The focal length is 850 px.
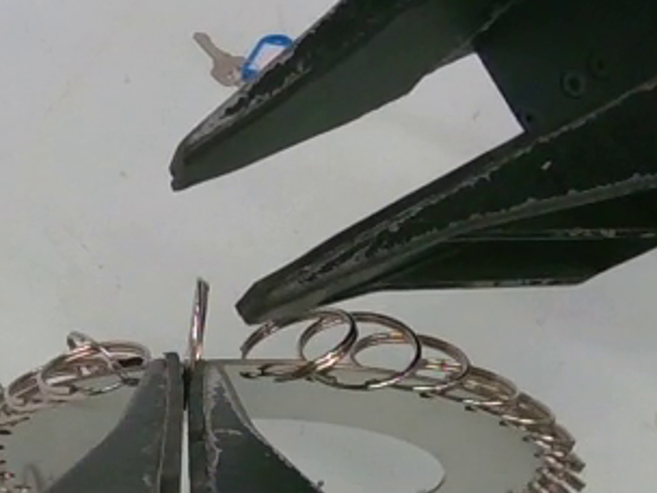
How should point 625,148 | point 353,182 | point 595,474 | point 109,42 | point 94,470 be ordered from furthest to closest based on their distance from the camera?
point 109,42 → point 353,182 → point 595,474 → point 625,148 → point 94,470

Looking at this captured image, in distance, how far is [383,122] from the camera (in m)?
0.520

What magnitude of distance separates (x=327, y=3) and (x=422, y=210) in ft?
1.527

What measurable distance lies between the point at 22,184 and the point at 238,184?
124 mm

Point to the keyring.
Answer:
[480, 396]

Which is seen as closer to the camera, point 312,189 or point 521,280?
point 521,280

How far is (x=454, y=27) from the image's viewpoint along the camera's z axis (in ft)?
0.524

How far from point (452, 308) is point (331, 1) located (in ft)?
0.805

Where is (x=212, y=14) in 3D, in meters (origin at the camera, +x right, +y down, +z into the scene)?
(-0.078, -0.155, 0.564)

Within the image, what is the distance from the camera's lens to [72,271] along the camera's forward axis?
0.436m

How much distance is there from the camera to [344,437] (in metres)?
0.397

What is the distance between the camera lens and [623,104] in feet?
0.428

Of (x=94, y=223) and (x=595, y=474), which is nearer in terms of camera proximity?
(x=595, y=474)

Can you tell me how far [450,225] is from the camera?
140 millimetres

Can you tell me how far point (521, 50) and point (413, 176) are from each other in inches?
12.68

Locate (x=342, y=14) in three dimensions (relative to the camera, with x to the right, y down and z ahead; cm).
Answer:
(0.2, -3.9, 14.5)

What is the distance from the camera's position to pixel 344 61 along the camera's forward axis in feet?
0.483

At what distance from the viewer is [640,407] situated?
42.6 cm
